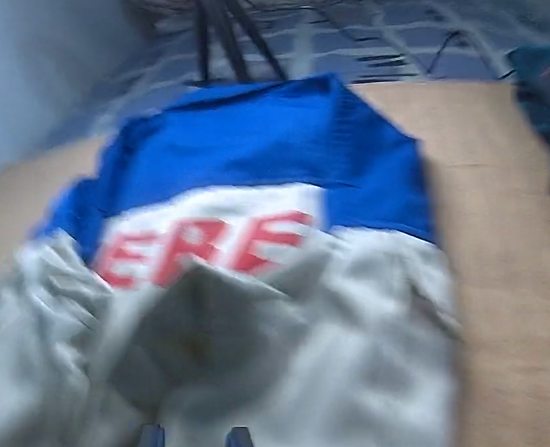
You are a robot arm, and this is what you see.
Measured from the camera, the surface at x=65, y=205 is 34.2 centimetres away.
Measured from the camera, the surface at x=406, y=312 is 19.8 centimetres away.
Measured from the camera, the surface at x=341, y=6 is 83.2 centimetres away.
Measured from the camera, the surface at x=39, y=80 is 66.8 centimetres away.
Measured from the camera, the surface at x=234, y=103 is 42.8 centimetres away.
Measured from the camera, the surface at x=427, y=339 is 19.1 centimetres away.
